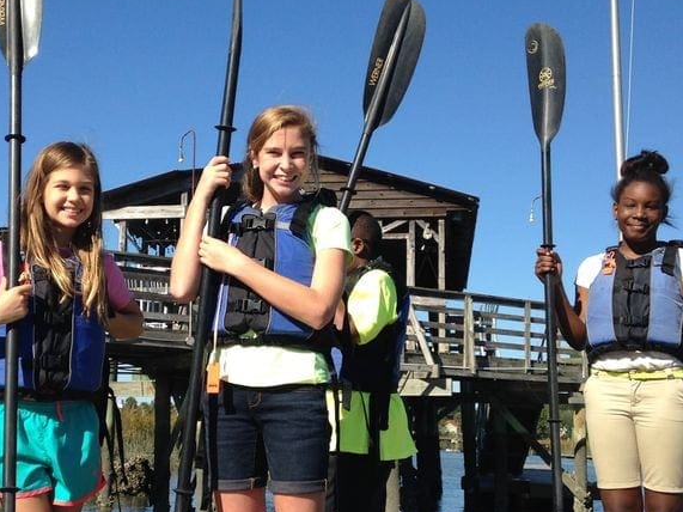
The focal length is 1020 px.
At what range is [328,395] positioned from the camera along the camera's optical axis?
383 centimetres

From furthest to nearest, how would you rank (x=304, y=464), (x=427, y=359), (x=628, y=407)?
(x=427, y=359)
(x=628, y=407)
(x=304, y=464)

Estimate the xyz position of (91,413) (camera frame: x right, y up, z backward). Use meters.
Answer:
(-0.73, -0.46, -2.93)

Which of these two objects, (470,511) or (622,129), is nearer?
(622,129)

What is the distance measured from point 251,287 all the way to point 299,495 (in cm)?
56

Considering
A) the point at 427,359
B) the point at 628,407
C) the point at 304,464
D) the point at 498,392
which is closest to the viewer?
the point at 304,464

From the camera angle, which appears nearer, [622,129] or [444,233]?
[622,129]

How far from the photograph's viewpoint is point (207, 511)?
14.1m

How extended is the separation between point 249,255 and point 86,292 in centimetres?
50

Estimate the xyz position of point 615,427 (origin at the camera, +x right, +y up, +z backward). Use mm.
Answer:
(1004, -633, -3867)

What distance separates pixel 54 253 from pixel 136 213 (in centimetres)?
1656

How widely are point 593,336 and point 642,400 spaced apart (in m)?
0.29

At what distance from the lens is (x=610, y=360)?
12.8ft

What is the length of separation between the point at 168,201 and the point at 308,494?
1764 cm

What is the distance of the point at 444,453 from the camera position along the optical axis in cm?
7472

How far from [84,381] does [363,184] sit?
18.3m

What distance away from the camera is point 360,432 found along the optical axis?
11.7 feet

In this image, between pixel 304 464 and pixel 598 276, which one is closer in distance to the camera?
pixel 304 464

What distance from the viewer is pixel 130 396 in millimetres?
27463

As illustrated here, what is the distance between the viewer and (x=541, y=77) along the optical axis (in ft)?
15.0

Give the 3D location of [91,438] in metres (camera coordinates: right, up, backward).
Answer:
(-0.72, -0.53, -2.89)

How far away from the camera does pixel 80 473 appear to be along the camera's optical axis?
2.85 meters

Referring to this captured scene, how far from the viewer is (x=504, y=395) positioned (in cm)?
1927
